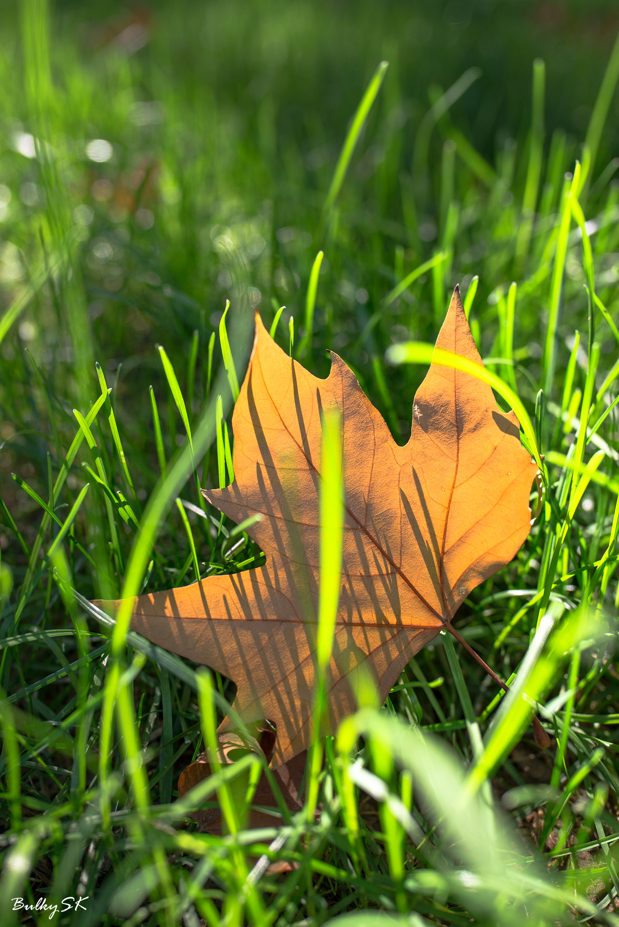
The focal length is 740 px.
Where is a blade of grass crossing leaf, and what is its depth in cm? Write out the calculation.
Position in the image: (328, 580)
Opposite edges: (308, 821), (336, 410)
Size in pixels = √((336 − 308)² + (821 − 410)²) = 412 px
Physical size ≈ 8.6 cm
Distance = focal length × physical size ÷ size in pixels = 740 × 8.6 ÷ 412 = 15.4 cm
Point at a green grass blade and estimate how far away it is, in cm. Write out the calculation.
Position in the image: (557, 282)
Opposite edges: (546, 395), (577, 163)
Size in pixels = √((577 − 546)² + (395 − 163)²) = 234 px
Physical size ≈ 8.8 cm
Distance = focal length × physical size ÷ size in pixels = 740 × 8.8 ÷ 234 = 27.8 cm
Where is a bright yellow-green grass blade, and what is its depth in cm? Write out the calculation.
Position in the image: (354, 136)
Opposite edges: (323, 213), (382, 61)
Size in pixels = √((382 − 323)² + (213 − 61)²) = 163 px
Physical size ≈ 6.9 cm
Distance = focal length × physical size ÷ size in pixels = 740 × 6.9 ÷ 163 = 31.3 cm
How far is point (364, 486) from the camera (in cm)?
21.0
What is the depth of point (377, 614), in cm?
20.8
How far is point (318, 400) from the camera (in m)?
0.207
